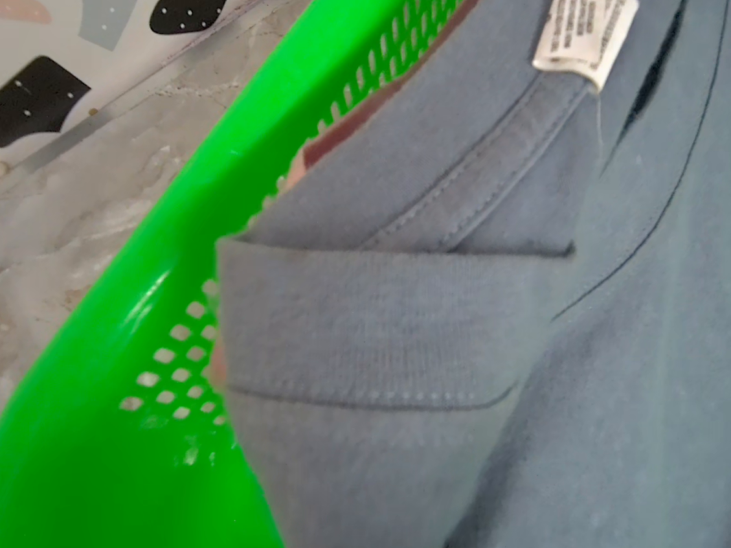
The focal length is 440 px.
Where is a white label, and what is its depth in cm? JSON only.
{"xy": [584, 27], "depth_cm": 10.4}
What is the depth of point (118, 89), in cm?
24.8
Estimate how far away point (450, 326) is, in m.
0.077
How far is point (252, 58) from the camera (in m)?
0.234
